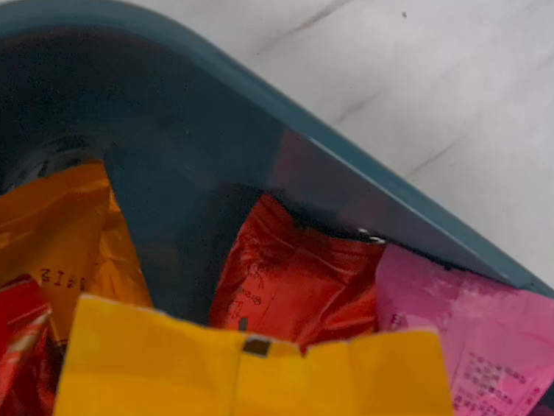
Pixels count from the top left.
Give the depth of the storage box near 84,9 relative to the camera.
9.1 centimetres
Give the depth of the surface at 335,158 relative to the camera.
11.8 centimetres
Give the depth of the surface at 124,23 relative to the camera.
9.4 centimetres
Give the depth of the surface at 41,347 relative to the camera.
9.9 centimetres
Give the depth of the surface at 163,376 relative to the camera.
7.0 centimetres
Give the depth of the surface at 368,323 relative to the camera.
15.4 centimetres
